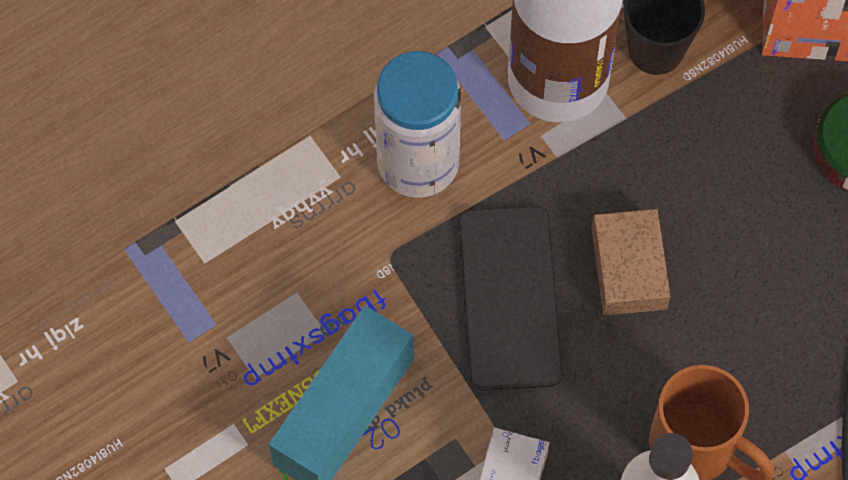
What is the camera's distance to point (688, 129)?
6.835ft

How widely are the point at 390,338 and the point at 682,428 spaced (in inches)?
9.87

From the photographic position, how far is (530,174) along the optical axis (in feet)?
6.787

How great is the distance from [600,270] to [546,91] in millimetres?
157

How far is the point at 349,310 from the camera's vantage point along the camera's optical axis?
2.026 metres

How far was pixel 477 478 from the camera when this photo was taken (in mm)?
1973

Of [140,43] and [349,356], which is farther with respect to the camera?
[140,43]

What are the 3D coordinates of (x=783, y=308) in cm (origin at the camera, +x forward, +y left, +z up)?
(202.4, -29.9, -5.7)

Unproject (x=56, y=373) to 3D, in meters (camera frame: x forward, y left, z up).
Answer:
(2.007, 0.303, -0.110)

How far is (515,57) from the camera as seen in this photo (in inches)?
79.77

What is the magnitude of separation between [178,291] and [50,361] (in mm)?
120

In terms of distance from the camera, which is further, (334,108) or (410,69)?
(334,108)

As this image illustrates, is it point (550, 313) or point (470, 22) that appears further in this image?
point (470, 22)

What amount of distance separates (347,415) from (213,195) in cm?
25.2

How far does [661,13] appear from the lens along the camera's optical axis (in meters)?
2.099

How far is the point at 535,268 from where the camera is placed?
6.657ft

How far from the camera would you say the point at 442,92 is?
1.929 meters
